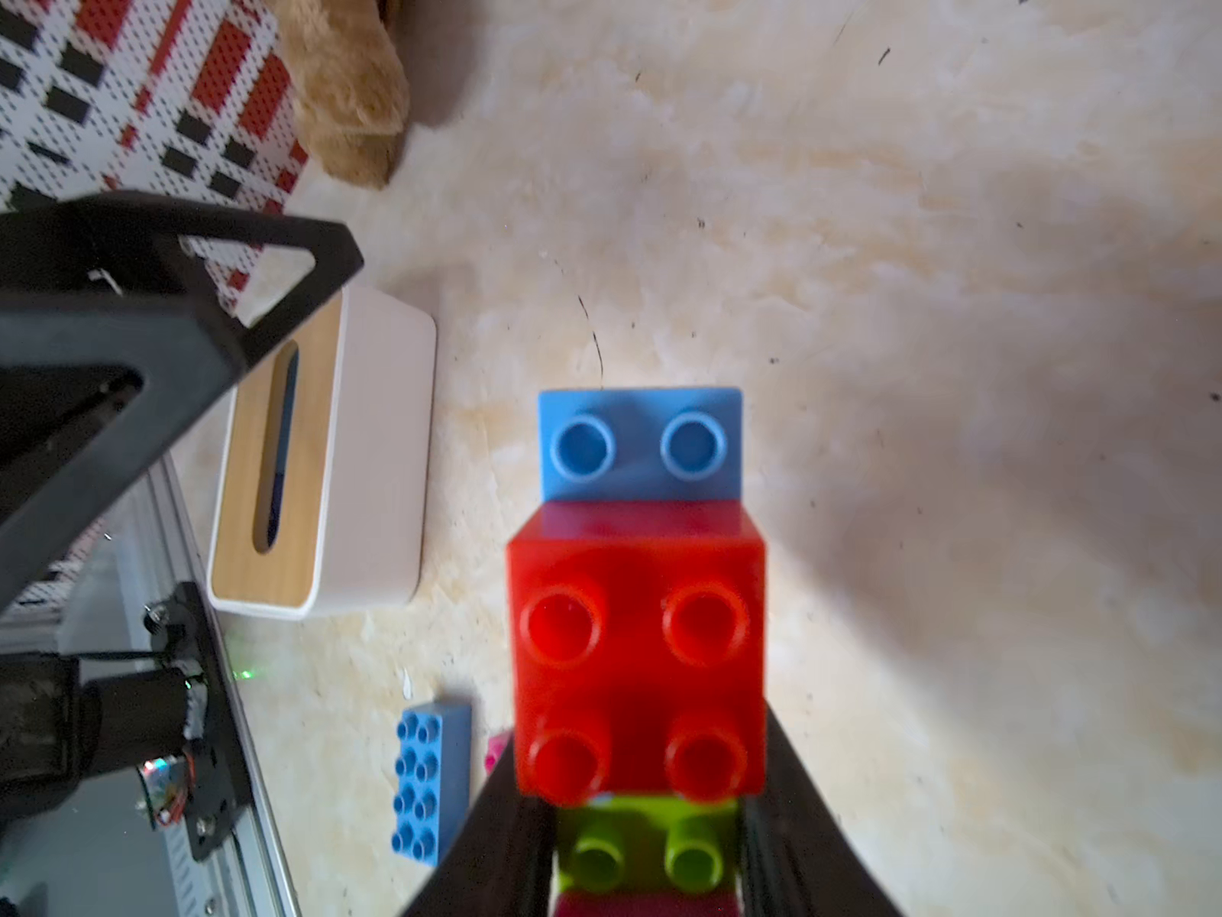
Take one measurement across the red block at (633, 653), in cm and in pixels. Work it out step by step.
True size ~ 3.1 cm
Edges: (514, 654), (763, 652)
Size in the image = sqrt((763 - 514)**2 + (654 - 652)**2) = 249 px
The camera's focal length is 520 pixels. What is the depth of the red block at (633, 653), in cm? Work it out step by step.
Depth = focal length * true size / size in the image = 520 * 3.1 / 249 = 6.5 cm
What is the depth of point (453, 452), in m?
0.312
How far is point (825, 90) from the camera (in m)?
0.230
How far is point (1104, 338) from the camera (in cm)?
16.8
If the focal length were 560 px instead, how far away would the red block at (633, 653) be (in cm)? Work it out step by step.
Depth = focal length * true size / size in the image = 560 * 3.1 / 249 = 7.0 cm
